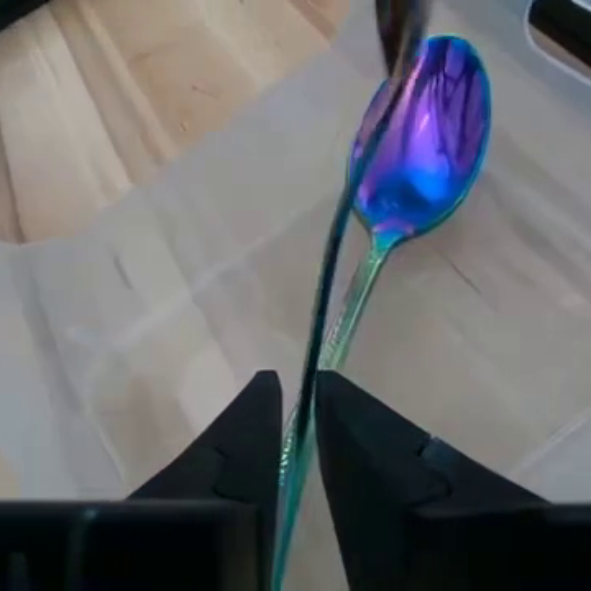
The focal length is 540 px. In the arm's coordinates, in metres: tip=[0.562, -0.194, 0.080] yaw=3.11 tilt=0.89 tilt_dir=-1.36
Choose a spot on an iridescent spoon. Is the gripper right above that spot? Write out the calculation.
Iridescent spoon: at (419, 169)
Spot straight below the gripper: (350, 459)
Error right in the picture ~ 0.032 m
Error up in the picture ~ 0.073 m
Picture right, in the arm's axes = (cos(yaw), sin(yaw)) = (cos(3.11), sin(3.11)) = (-1.000, 0.032)
Picture up, in the arm's axes = (-sin(yaw), cos(yaw)) = (-0.032, -1.000)
Move = error right * picture right + error up * picture up = 0.032 * (-1.000, 0.032) + 0.073 * (-0.032, -1.000) = (-0.034, -0.072) m
Target = tip + move = (0.562, -0.194) + (-0.034, -0.072) = (0.528, -0.266) m
Distance to move = sqrt((-0.034)**2 + (-0.072)**2) = 0.080 m
Lined up (within 0.02 m)? 0.080 >= 0.02, so no
